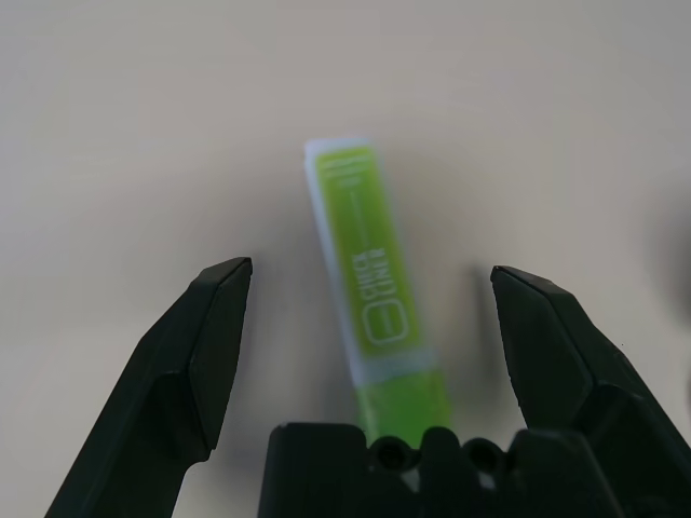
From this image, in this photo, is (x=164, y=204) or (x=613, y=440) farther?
(x=164, y=204)

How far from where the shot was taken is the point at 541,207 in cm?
13.9

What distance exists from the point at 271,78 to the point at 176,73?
0.033 meters

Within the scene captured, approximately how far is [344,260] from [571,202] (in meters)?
0.077

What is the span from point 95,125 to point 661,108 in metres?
0.195

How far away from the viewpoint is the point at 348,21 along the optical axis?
6.10 inches

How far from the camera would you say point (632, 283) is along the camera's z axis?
13.4 cm

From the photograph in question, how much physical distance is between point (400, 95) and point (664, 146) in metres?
0.092

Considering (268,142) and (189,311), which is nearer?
(189,311)

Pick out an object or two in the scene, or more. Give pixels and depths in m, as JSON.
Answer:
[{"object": "lime-green highlighter", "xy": [374, 313], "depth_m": 0.130}]

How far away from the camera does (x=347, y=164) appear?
14.1cm

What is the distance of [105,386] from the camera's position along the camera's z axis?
0.123m

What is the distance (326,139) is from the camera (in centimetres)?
14.3

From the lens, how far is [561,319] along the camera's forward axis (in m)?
0.089

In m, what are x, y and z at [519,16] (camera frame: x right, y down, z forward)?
(0.064, -0.091, 0.157)

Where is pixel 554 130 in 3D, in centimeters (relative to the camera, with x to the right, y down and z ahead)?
(7.1, -4.5, 14.6)

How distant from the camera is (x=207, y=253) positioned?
13.3 cm

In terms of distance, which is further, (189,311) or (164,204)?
(164,204)
